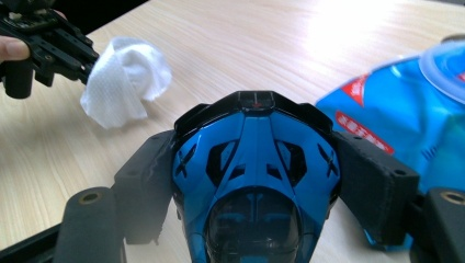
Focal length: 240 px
If I poke the right side of the wipe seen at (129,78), as seen in the image, does it move closer to the blue helmet? no
Which side of the blue helmet needs a block so the wipe can't slide sideways into it, right or left, from the camera's view? left
If the camera were focused on the wipe, would switching to the blue helmet mean focusing farther away? no
Scanning the photo from top to bottom, which of the wipe or the blue helmet would you reach last? the blue helmet
Trimming the image upward from its lower edge, which of the wipe or the blue helmet is the first to be trimmed off? the blue helmet
Would the blue helmet lead if the wipe and the blue helmet got reeled in toward the camera together? yes
